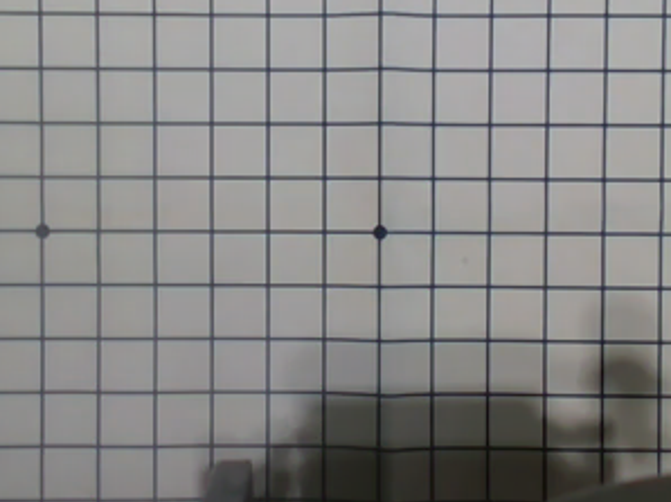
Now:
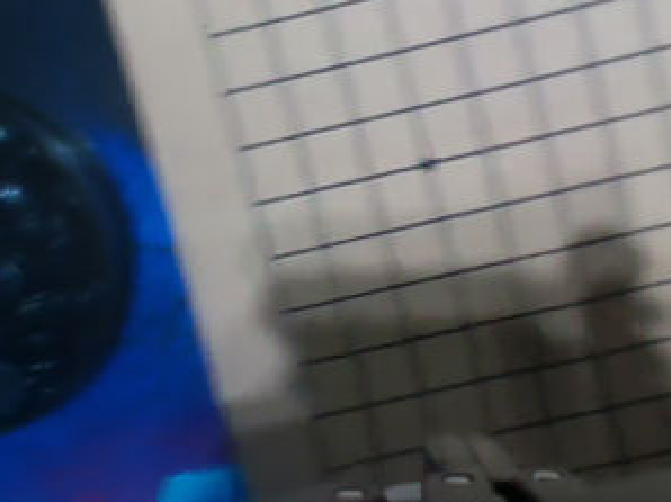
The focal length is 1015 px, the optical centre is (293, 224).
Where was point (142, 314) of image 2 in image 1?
out of view
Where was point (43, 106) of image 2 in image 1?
out of view
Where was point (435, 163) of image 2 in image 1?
[48, 233]
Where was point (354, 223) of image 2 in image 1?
out of view
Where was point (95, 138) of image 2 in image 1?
out of view
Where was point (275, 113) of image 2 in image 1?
out of view
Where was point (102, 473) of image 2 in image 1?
out of view
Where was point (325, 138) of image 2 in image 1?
out of view
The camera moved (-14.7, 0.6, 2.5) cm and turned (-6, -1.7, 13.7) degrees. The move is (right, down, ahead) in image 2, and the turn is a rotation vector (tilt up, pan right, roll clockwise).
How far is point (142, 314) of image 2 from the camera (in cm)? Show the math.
In image 1: out of view, so can't triangulate
Estimated depth ≈ 41.2 cm
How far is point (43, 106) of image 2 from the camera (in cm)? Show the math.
In image 1: out of view, so can't triangulate
Estimated depth ≈ 40.1 cm
